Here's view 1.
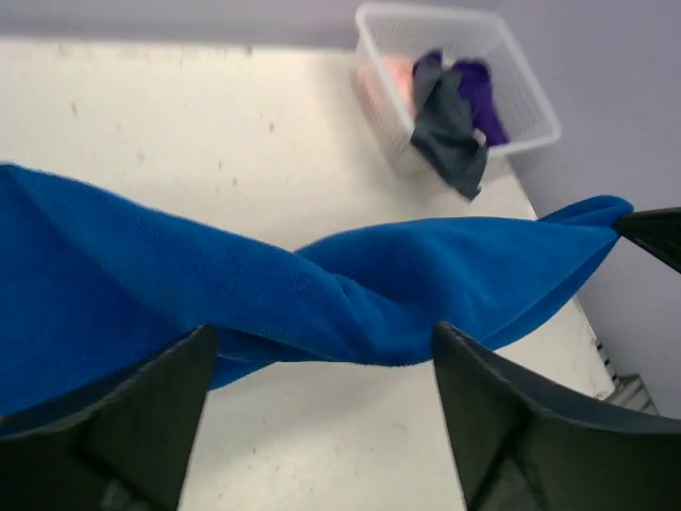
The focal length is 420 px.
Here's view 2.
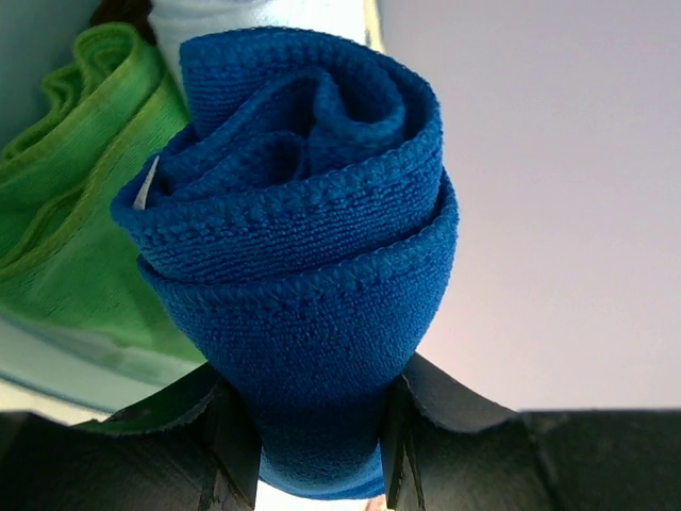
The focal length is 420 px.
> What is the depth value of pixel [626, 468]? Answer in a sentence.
Pixel [626, 468] sits 31 mm from the camera.
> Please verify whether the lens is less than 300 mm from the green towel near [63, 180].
yes
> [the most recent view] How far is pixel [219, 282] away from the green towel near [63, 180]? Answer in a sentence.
In the real scene, pixel [219, 282] and the green towel near [63, 180] are separated by 119 mm, point to point.
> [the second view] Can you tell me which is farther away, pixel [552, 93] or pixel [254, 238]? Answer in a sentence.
Looking at pixel [552, 93] and pixel [254, 238], the one further back is pixel [552, 93].
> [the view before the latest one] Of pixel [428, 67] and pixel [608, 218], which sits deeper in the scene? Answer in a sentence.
When pixel [428, 67] and pixel [608, 218] are compared by camera distance, the farther is pixel [428, 67].
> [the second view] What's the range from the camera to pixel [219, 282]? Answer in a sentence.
Pixel [219, 282] sits 68 mm from the camera.
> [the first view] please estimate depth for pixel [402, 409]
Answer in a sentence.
From where the picture was taken, pixel [402, 409] is about 521 mm away.
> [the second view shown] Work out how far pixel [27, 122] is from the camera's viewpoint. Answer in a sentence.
Seen from the camera, pixel [27, 122] lies at a depth of 181 mm.
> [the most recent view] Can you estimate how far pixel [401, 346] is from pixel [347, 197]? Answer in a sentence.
Measured point to point, pixel [347, 197] and pixel [401, 346] are 35 mm apart.
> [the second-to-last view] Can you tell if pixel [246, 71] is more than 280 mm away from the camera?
yes
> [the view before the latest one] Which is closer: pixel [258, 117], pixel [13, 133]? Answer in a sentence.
Between pixel [258, 117] and pixel [13, 133], the lens is nearest to pixel [13, 133].
